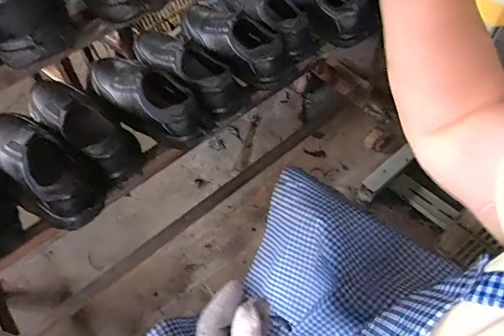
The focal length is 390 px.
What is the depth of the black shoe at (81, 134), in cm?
70.5
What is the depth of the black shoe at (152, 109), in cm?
73.4
